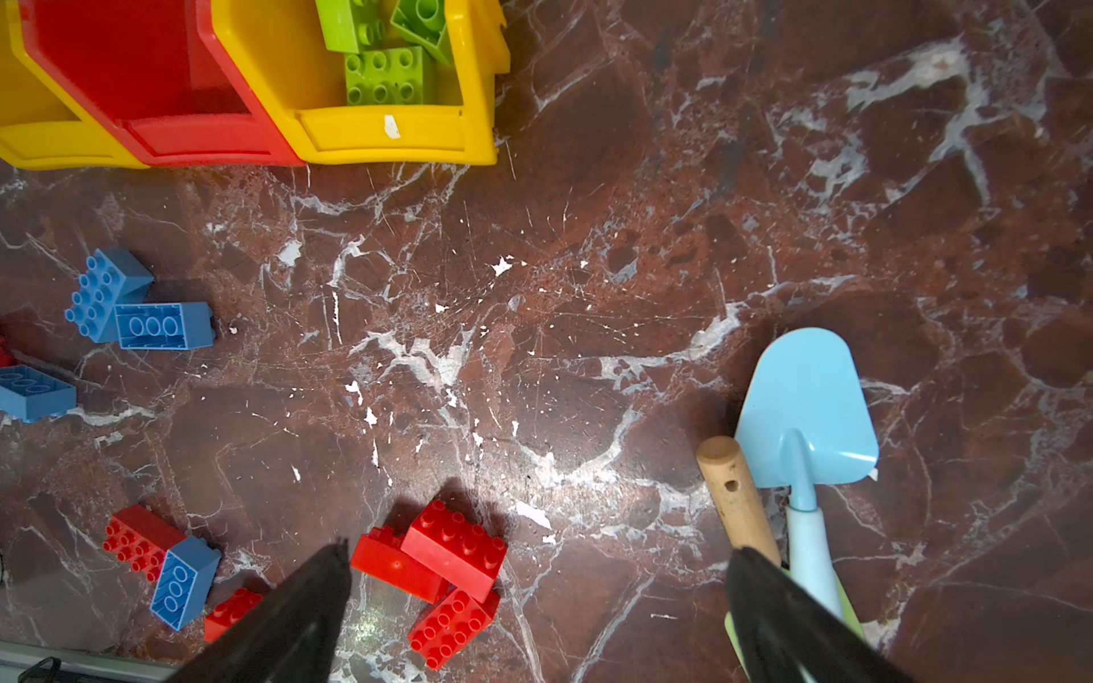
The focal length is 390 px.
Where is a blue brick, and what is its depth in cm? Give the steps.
Pixel: (191, 560)
Edges: (160, 575), (209, 591)
Size in the image = √((209 − 160)² + (591 − 575)²) = 52 px
Actual size ≈ 4.1 cm
Depth = focal length × actual size ÷ size in the image = 390 × 4.1 ÷ 52 = 30.7 cm
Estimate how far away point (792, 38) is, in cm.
19.7
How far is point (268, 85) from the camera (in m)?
0.193
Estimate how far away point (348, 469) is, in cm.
29.2
